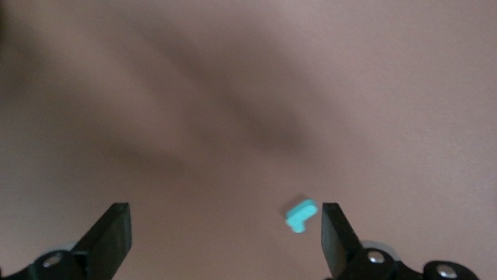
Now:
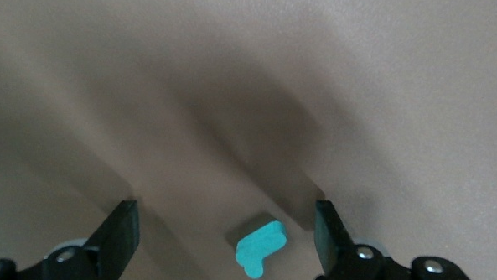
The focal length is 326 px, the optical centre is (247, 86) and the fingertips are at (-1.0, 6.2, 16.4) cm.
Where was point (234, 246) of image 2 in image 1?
[283, 215]
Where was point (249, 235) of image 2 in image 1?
[293, 208]
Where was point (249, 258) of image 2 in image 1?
[294, 221]
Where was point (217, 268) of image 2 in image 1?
[274, 228]
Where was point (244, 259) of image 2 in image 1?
[290, 221]
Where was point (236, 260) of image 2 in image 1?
[286, 222]
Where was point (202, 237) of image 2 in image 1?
[264, 211]
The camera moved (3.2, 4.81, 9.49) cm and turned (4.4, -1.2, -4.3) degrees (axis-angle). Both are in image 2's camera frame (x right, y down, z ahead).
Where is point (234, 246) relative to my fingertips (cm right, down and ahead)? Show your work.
Match in image 1: (283, 215)
Lens distortion: small
Without the rotation = (283, 215) rotated by (-4.4, 1.2, 4.3) degrees = (280, 248)
Parallax in x = 280 - 234 = 46 px
Pixels from centre = 280 - 247 = 33 px
Depth = (focal length * move right - pixels from centre * move ahead) / parallax = (326 * 3.2 - 33 * 9.49) / 46 = (1043.2 - 313.17) / 46 = 730.03 / 46 = 15.9 cm
Right of the camera = (x - centre x) * depth / focal length = (234 - 247) * 15.9 / 326 = -0.6 cm
Down from the camera = (y - centre y) * depth / focal length = (246 - 86) * 15.9 / 326 = 7.8 cm
Offset = (right, down, depth) - fingertips = (-0.6, 7.8, 15.9) - (-1.0, 6.2, 16.4) = (0.4, 1.6, -0.5) cm
If I closed now, would that point be between the fingertips? maybe
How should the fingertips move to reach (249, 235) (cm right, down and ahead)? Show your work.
Match in image 1: (293, 208)
Lens distortion: small
Without the rotation = (293, 208) rotated by (-4.4, 1.2, 4.3) degrees = (291, 241)
Parallax in x = 291 - 249 = 42 px
Pixels from centre = 291 - 247 = 44 px
Depth = (focal length * move right - pixels from centre * move ahead) / parallax = (326 * 3.2 - 44 * 9.49) / 42 = (1043.2 - 417.56) / 42 = 625.64 / 42 = 14.9 cm
Right of the camera = (x - centre x) * depth / focal length = (249 - 247) * 14.9 / 326 = 0.1 cm
Down from the camera = (y - centre y) * depth / focal length = (235 - 86) * 14.9 / 326 = 6.8 cm
Offset = (right, down, depth) - fingertips = (0.1, 6.8, 14.9) - (-1.0, 6.2, 16.4) = (1.1, 0.6, -1.5) cm
If I closed now, would that point be between the fingertips? yes
